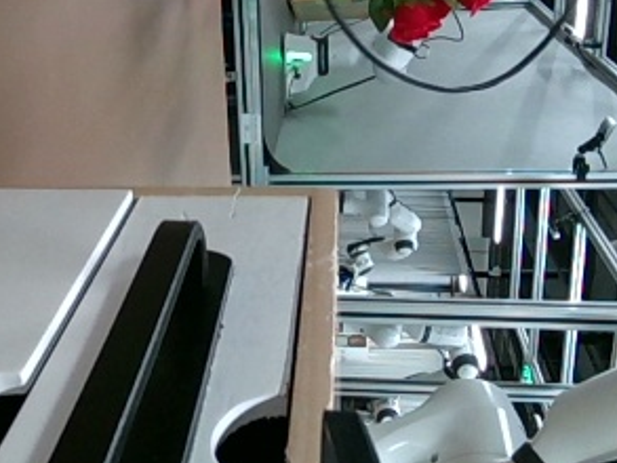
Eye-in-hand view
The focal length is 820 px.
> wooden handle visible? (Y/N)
N
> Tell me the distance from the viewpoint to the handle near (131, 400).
It's about 8.7 inches away.
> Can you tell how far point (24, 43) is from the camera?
The camera is 20.6 inches from point (24, 43).
